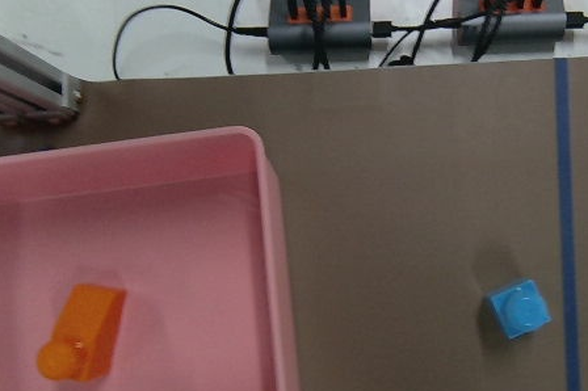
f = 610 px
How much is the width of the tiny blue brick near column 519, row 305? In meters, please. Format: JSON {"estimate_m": 0.032}
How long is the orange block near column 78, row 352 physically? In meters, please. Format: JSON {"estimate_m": 0.068}
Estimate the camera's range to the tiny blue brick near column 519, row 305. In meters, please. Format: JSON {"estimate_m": 0.396}
